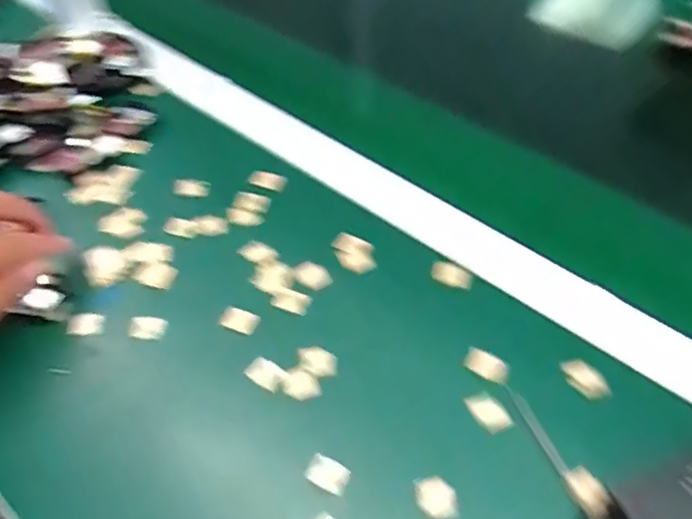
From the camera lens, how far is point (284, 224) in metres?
0.443

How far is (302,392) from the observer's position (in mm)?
360

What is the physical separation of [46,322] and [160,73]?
0.264 meters

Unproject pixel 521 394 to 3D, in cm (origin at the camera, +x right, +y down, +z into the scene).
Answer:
(10.6, 8.2, 35.4)

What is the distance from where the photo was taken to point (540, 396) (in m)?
0.352

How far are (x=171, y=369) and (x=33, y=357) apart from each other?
0.092 m

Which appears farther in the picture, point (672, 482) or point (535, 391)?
point (535, 391)

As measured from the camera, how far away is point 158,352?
1.269ft

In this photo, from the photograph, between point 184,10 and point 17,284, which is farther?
point 184,10

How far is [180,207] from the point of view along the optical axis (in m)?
0.460

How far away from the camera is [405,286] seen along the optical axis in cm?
40.7

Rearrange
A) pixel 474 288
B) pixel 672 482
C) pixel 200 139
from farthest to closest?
pixel 200 139
pixel 474 288
pixel 672 482

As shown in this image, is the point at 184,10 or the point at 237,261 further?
the point at 184,10

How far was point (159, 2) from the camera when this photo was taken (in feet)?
3.851

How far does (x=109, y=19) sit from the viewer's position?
0.579m

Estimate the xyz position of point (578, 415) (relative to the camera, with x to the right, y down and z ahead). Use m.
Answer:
(0.135, 0.091, 0.341)

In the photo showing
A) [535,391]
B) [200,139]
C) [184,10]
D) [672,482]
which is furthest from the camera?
[184,10]

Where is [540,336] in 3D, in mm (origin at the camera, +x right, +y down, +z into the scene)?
(125, 49, 377)

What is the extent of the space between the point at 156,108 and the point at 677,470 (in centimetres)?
47.8

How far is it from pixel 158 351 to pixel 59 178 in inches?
7.73

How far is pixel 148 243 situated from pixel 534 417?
294 millimetres

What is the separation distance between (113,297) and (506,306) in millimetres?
270

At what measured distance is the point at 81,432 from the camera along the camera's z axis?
0.368m
